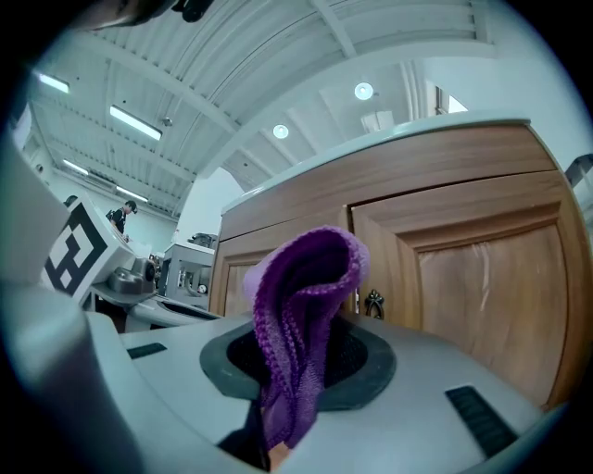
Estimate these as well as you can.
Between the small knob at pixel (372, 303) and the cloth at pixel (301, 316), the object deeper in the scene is the small knob.
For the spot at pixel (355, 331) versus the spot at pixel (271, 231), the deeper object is the spot at pixel (271, 231).
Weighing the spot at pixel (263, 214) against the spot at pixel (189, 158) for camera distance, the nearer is the spot at pixel (263, 214).
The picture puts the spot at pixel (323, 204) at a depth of 15.2 centimeters.
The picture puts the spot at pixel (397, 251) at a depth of 9.9 centimeters.
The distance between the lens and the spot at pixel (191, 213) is 253.7 centimeters.
